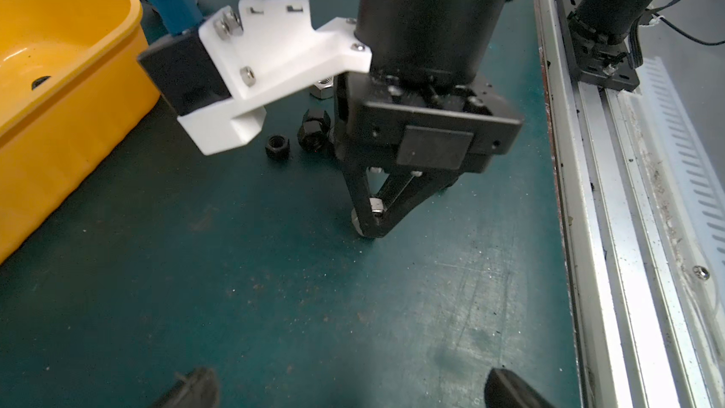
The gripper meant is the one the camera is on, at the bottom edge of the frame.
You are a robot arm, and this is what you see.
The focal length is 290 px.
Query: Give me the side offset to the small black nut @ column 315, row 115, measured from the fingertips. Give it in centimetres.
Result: left 3 cm
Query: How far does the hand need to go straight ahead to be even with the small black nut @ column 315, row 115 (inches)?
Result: 7 in
